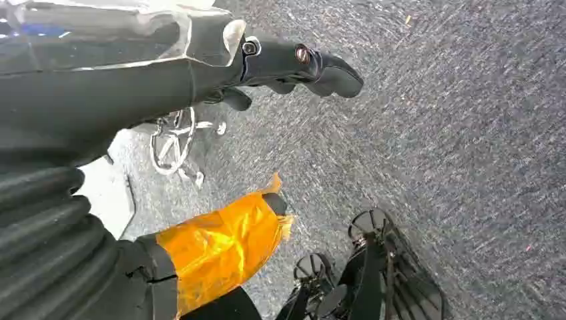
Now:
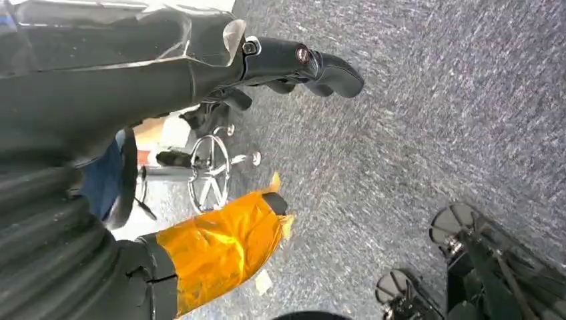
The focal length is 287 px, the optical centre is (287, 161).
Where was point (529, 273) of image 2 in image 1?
[410, 275]
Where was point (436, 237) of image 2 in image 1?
[353, 233]
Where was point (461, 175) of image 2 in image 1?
[386, 187]
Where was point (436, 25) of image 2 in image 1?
[402, 50]
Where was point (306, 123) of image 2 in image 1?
[273, 107]
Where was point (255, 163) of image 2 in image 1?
[220, 132]
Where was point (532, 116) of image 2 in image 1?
[449, 151]
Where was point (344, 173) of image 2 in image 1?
[294, 161]
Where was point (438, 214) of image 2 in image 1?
[359, 214]
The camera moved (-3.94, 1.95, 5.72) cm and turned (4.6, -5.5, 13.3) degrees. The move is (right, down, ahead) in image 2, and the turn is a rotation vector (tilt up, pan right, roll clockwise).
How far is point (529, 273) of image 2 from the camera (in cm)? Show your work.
Same point in image 1: (410, 275)
Lens distortion: small
With the camera's turn undone = (410, 275) rotated by (-4.6, 5.5, -13.3) degrees = (477, 271)
Shift in x = 477 - 529 = -52 px
Pixels from centre = 477 - 287 = 190 px
Depth = (focal length * move right - pixels from centre * move ahead) / shift = (287 * (-3.94) - 190 * 5.72) / (-52) = (-1130.78 - 1086.8) / (-52) = -2217.58 / (-52) = 42.6 cm
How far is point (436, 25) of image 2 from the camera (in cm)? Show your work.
Same point in image 1: (402, 50)
Lens distortion: small
With the camera's turn undone = (402, 50) rotated by (-4.6, 5.5, -13.3) degrees = (404, 45)
Shift in x = 404 - 436 = -32 px
Pixels from centre = 404 - 287 = 117 px
Depth = (focal length * move right - pixels from centre * move ahead) / shift = (287 * (-3.94) - 117 * 5.72) / (-32) = (-1130.78 - 669.24) / (-32) = -1800.02 / (-32) = 56.3 cm
